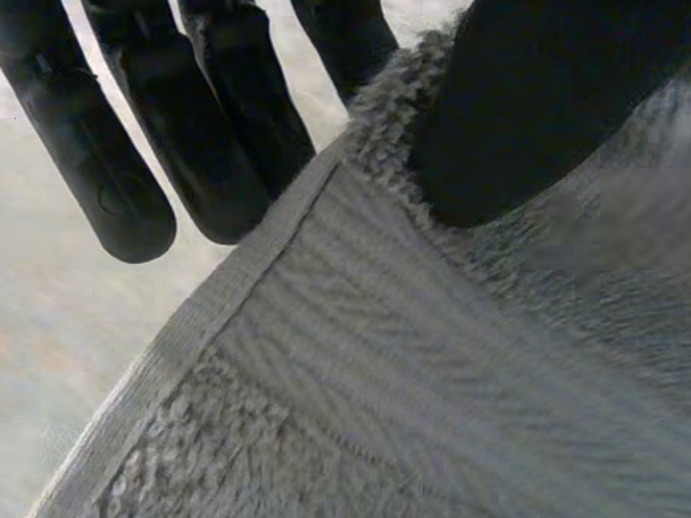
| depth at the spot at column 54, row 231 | 23.5 inches. |
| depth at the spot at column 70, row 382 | 22.0 inches. |
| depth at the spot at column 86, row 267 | 23.2 inches. |
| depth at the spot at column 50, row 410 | 21.7 inches. |
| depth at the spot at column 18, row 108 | 24.9 inches. |
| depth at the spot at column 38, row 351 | 22.2 inches. |
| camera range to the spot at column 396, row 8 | 27.1 inches. |
